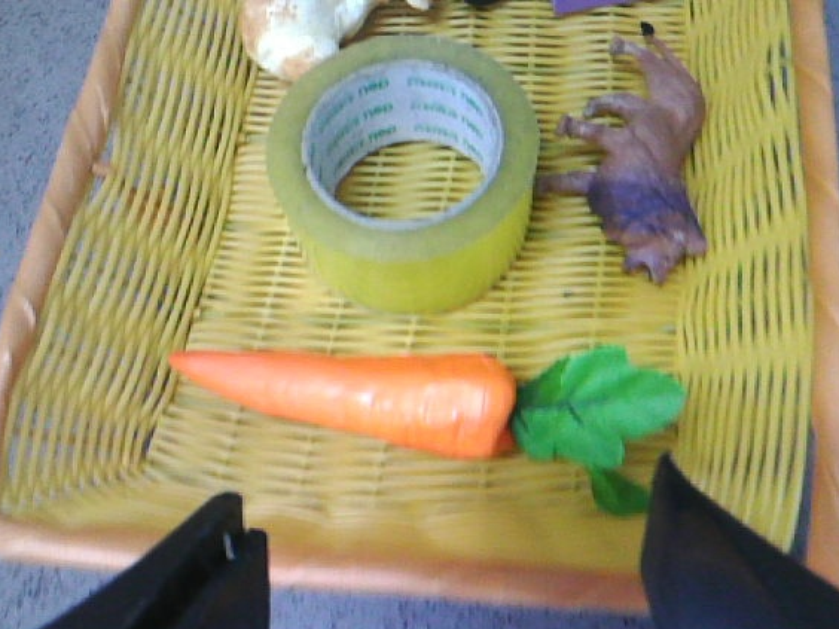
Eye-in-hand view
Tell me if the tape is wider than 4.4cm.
Yes.
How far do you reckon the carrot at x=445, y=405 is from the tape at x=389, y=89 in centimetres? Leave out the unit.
14.9
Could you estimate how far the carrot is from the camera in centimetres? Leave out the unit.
26.2
